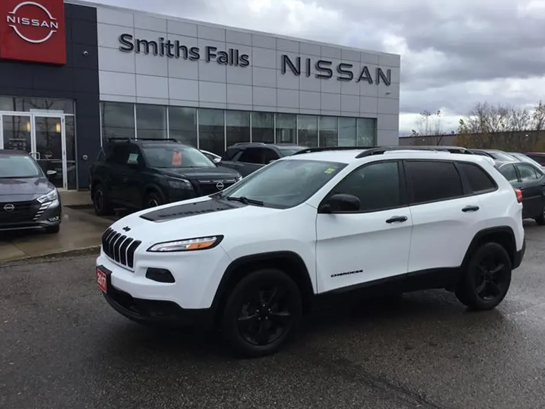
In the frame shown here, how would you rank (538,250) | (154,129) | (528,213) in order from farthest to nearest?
1. (154,129)
2. (528,213)
3. (538,250)

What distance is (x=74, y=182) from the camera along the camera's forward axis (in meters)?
18.3

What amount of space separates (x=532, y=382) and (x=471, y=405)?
0.69 meters

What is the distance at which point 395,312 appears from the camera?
5.55 m

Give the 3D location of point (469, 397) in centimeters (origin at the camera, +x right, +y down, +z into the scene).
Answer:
(136, 133, 366)

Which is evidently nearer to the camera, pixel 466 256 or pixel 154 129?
pixel 466 256

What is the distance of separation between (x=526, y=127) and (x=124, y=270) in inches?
2151

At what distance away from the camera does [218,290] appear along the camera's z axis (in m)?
4.04

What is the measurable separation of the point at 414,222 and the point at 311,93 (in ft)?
65.1

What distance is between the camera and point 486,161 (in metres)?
5.95

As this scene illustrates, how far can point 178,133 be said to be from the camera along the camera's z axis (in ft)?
68.0

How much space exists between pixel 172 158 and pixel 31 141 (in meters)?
8.57

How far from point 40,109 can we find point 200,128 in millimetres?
6039

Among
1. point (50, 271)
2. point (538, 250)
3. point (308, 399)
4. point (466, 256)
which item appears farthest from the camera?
point (538, 250)

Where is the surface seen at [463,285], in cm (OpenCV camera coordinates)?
(198, 84, 547)

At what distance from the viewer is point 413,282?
5.10 meters

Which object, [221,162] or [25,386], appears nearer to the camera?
[25,386]

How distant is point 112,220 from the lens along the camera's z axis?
1193 cm

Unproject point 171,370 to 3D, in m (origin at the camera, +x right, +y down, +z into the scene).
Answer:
(-0.78, 1.27, 4.09)

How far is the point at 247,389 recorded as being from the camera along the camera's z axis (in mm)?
3755

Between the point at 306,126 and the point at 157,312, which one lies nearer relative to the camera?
the point at 157,312

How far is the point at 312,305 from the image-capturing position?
4.52 meters

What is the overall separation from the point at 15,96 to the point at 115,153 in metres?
7.22
